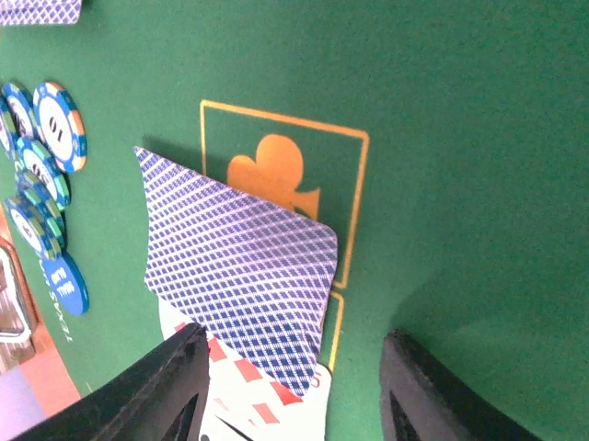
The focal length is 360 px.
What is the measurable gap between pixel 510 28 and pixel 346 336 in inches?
3.24

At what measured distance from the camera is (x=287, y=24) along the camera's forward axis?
0.275ft

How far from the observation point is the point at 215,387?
0.151 m

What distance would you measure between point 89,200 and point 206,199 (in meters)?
0.094

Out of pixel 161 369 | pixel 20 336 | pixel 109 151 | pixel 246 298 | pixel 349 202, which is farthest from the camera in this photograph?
pixel 20 336

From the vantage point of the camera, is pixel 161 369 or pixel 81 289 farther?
pixel 81 289

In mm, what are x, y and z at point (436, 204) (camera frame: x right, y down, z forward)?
(30, -3, 77)

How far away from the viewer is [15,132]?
7.37 inches

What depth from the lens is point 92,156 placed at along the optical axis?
15.8 cm

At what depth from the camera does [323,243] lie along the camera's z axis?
0.092 metres

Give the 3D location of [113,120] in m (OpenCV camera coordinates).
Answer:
(-0.070, -0.038, 0.139)

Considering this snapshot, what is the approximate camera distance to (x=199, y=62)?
0.104 m

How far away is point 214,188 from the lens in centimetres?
10.8

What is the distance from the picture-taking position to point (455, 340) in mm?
84

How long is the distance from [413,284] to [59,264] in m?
0.214

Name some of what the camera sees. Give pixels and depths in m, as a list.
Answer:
- blue disc [64, 286]: 0.222 m
- face-down card [240, 266]: 0.112 m

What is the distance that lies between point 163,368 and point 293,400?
66 mm

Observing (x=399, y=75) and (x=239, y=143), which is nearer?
(x=399, y=75)
